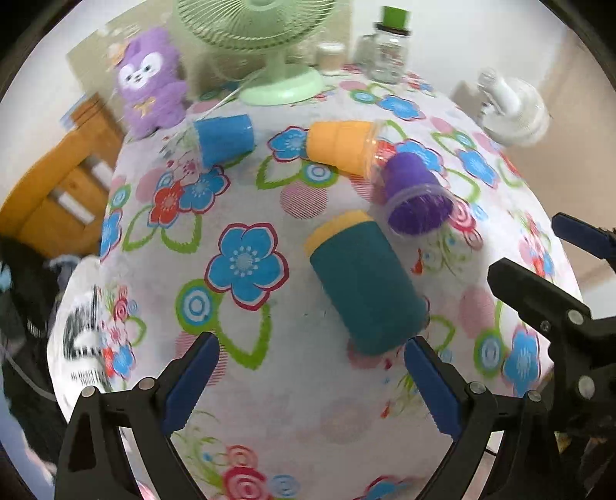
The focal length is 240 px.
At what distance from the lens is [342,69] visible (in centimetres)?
39.7

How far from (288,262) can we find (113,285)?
235 millimetres

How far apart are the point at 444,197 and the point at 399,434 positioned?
0.779 ft

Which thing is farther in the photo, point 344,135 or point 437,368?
point 344,135

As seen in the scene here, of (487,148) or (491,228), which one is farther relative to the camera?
(487,148)

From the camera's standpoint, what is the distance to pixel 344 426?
0.177m

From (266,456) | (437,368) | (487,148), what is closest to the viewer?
(437,368)

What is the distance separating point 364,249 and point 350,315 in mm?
51

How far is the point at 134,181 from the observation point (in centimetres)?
28.8

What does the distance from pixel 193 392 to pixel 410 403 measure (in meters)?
0.191

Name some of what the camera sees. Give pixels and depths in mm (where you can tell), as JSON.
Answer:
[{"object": "orange cup", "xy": [343, 146], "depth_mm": 225}, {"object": "blue cup", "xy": [223, 139], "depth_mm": 245}, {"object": "purple cup", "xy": [416, 196]}, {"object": "teal cup", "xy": [362, 285], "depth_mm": 169}]

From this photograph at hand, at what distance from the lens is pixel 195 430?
0.569ft

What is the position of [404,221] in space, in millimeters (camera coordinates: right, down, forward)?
(100, -50, 235)

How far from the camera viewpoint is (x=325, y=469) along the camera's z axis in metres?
0.161

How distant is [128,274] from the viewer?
0.233 metres

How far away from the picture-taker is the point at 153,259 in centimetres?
23.9

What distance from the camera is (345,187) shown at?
26.5cm

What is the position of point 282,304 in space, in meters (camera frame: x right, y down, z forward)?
(-0.026, 0.034, 0.219)
